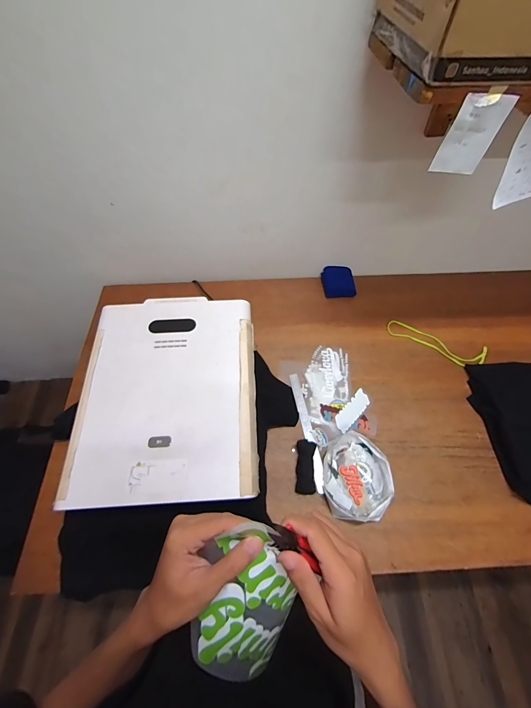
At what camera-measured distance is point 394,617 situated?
1.26m

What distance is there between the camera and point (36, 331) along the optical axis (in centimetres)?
150.9

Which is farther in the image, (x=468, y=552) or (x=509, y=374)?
(x=509, y=374)

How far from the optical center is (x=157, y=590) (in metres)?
0.27

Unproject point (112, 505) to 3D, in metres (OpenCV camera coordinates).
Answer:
(-0.300, 0.297, 0.596)

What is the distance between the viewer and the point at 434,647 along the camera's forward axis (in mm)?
1214

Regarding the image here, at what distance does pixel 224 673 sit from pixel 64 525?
0.54 meters

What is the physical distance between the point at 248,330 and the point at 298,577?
617 millimetres

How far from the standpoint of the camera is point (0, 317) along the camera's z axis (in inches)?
53.89

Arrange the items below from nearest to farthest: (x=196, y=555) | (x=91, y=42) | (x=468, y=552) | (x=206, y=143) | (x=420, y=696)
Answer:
(x=196, y=555), (x=91, y=42), (x=468, y=552), (x=206, y=143), (x=420, y=696)

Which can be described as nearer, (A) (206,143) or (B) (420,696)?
(A) (206,143)

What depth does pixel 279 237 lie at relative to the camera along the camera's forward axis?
1023mm

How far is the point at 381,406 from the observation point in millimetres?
889

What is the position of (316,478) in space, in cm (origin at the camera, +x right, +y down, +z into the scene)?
(13.6, 33.2, 81.2)

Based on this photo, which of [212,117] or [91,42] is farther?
[212,117]

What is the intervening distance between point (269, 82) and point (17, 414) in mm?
1987

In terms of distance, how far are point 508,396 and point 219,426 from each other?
0.83 m

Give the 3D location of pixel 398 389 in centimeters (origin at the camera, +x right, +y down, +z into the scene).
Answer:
(39.9, 10.8, 91.6)

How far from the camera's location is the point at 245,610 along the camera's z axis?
28.2 cm

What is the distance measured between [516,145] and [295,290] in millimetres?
699

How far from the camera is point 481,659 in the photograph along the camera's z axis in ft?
3.89

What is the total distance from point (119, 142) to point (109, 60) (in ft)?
0.58

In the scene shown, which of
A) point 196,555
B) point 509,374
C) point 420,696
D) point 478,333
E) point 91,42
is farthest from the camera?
point 420,696
